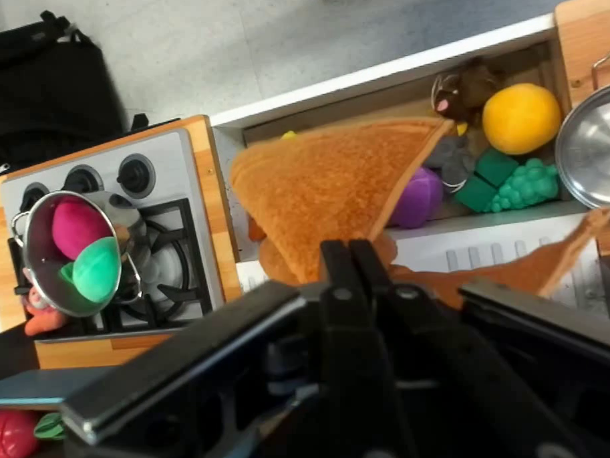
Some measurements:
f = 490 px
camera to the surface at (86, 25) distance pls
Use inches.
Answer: 50in
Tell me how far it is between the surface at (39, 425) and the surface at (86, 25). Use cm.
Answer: 115cm
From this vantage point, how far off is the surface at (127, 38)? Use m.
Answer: 1.24m
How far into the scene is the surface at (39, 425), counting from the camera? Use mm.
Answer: 460mm
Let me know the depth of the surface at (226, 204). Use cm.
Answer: 53cm
